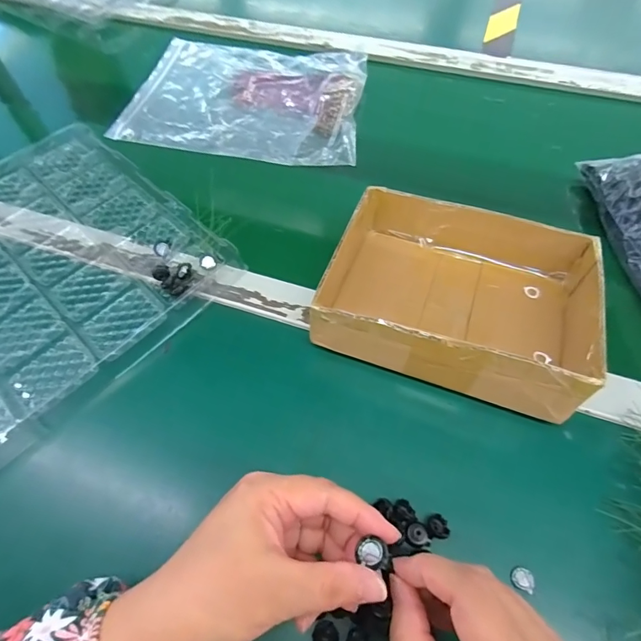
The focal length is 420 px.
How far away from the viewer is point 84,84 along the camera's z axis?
47.06 inches

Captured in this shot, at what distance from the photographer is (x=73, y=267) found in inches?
16.38

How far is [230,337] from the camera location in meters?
0.366

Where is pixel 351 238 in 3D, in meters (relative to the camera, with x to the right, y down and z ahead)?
(0.031, -0.083, 0.426)

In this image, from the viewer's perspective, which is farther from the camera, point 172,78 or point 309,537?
point 172,78

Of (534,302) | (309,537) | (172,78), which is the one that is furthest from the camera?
(172,78)

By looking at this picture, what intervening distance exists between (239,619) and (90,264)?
1.176 ft

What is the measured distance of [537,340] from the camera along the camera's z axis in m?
0.355

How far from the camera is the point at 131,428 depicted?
0.333 metres

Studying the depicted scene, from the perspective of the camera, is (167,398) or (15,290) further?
(15,290)

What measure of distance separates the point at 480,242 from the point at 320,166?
0.207 metres

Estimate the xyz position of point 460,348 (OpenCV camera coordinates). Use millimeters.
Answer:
(97, 20, 291)

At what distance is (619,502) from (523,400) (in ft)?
0.296

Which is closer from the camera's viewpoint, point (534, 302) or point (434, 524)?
point (434, 524)

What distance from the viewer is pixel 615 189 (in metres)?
0.417

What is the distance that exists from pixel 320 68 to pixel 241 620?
23.49 inches

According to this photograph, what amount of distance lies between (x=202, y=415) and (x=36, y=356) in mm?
164

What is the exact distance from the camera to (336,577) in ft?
0.644

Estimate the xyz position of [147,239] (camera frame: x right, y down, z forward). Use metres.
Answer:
(-0.178, -0.084, 0.435)

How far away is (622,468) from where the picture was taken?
0.988ft

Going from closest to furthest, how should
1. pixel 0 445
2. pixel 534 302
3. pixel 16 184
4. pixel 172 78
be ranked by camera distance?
pixel 0 445 → pixel 534 302 → pixel 16 184 → pixel 172 78

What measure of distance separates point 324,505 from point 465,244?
0.955 feet

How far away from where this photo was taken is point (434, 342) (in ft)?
0.973
